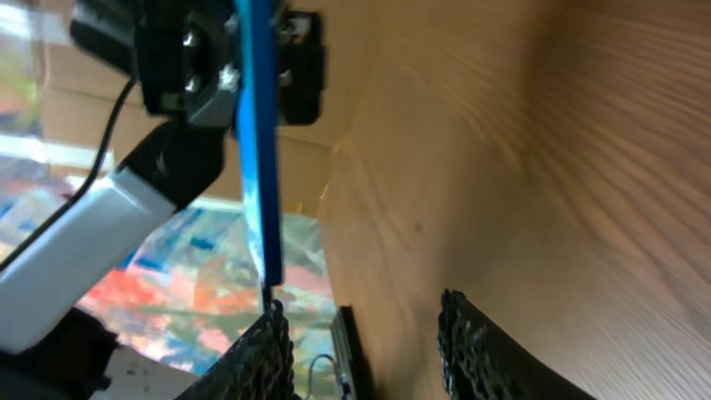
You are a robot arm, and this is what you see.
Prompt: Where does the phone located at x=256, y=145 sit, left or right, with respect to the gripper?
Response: Pretty sure it's left.

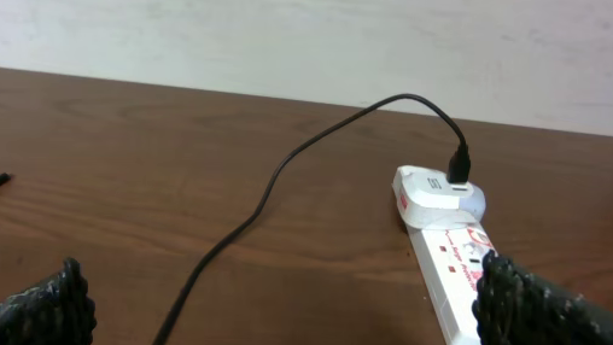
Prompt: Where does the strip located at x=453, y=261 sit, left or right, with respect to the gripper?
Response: Pretty sure it's right.

